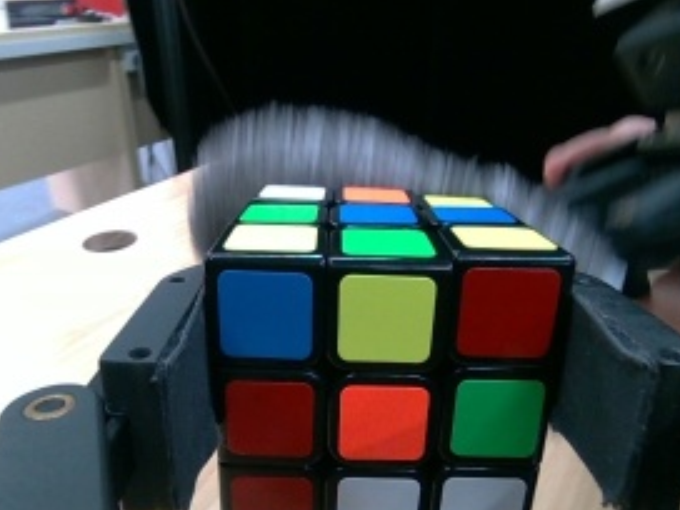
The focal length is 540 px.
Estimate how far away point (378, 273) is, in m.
0.089
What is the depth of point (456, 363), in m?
0.093
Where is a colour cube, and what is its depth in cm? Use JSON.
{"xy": [386, 291], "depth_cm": 9.0}
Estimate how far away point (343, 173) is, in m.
0.171
